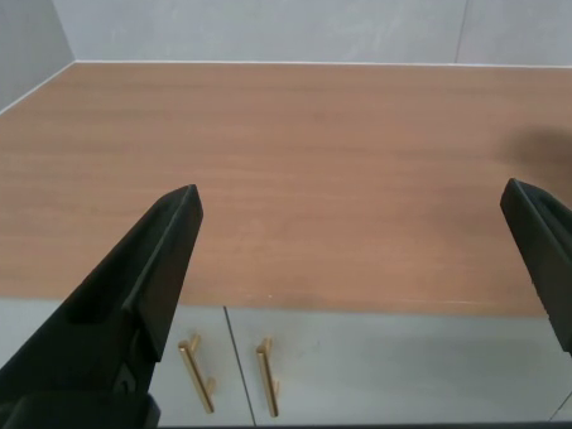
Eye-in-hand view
Question: What is the distance between the camera and point (107, 213)?
Answer: It's roughly 48.4 cm from the lens.

Question: Compare the depth of point (119, 121) and point (160, 52). Which is farther?
Answer: Point (160, 52) is farther.

Question: Checking: how far is point (216, 67) from my camera right now?
Answer: About 82.5 cm from the camera.

Question: Please tell me the depth of point (278, 355) as seen from the camera.
Answer: Looks like 44.9 cm.

